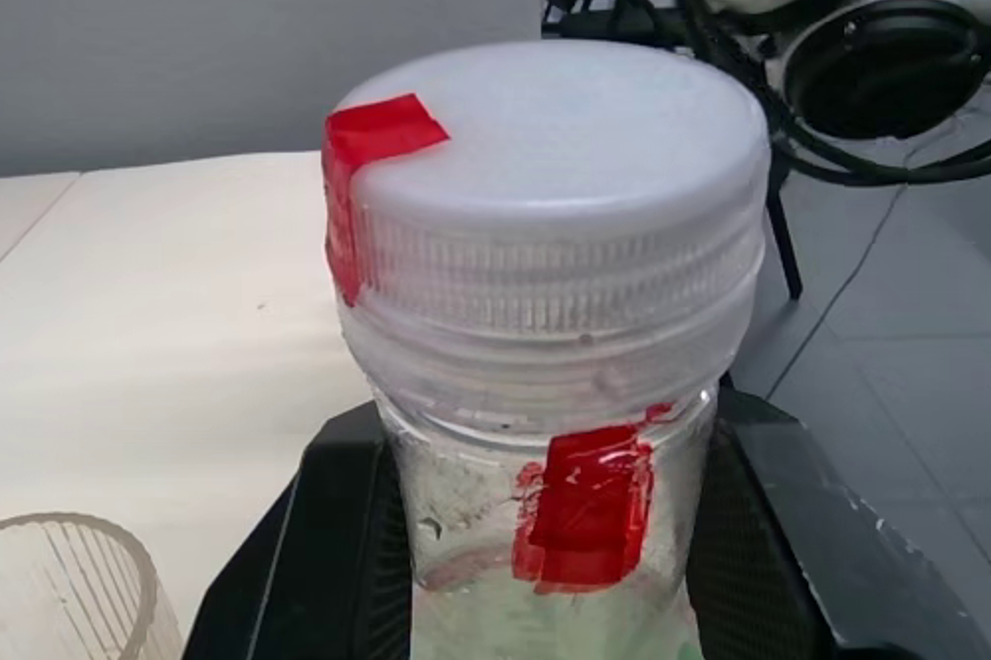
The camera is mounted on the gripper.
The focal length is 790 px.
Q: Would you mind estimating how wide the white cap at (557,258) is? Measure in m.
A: 0.033 m
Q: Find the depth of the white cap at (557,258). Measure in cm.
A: Looks like 5.6 cm.
